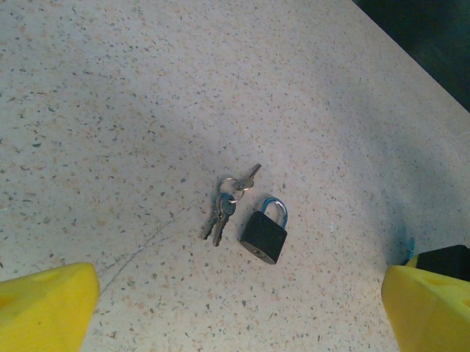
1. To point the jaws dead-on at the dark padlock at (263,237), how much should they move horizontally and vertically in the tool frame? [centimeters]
1.8 cm right and 6.5 cm down
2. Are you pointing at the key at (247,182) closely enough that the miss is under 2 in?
yep
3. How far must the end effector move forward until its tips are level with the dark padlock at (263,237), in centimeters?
about 10.1 cm
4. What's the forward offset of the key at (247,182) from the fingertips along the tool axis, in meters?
about 0.140 m
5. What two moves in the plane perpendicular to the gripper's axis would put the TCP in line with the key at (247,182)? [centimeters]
0.6 cm right and 4.0 cm down
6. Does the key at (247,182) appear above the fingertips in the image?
yep
